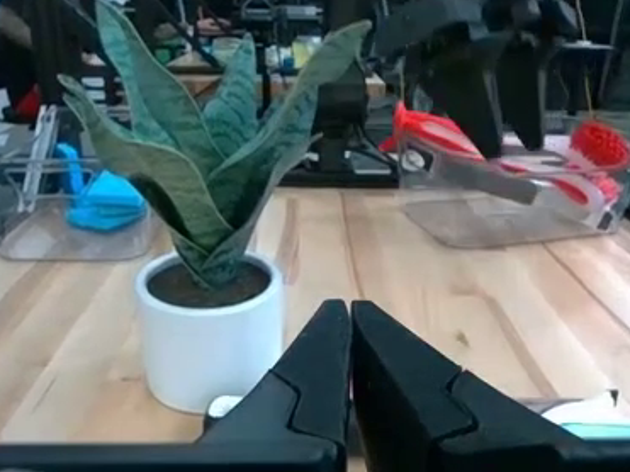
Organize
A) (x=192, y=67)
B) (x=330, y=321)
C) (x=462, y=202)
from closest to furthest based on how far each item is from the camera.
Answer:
(x=330, y=321), (x=462, y=202), (x=192, y=67)

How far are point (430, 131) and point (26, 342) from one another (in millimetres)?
448

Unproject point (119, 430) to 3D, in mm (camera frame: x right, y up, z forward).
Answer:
(-119, -118, 333)

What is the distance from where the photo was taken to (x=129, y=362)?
15.58 inches

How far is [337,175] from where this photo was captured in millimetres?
767

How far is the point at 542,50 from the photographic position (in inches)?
15.03

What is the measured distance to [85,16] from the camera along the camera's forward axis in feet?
2.251

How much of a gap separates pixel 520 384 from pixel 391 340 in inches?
13.15

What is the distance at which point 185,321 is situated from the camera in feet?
1.088

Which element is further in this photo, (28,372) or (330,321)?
(28,372)

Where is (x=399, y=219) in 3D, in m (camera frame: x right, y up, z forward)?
(0.101, 0.019, 0.660)

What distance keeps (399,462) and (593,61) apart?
5289mm

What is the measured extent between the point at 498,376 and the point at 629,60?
507.9cm

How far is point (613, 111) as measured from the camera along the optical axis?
471.2cm

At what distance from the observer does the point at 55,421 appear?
0.338 m

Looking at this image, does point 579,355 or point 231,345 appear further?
point 579,355

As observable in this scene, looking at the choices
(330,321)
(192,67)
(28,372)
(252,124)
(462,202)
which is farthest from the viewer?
(192,67)

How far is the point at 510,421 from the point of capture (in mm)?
62

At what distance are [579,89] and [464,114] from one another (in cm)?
496.4

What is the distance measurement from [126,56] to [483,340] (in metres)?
0.322

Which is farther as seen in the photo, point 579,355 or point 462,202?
point 462,202

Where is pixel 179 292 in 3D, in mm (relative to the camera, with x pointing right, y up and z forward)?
(-87, -36, 352)

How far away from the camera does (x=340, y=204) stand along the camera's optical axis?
0.705m
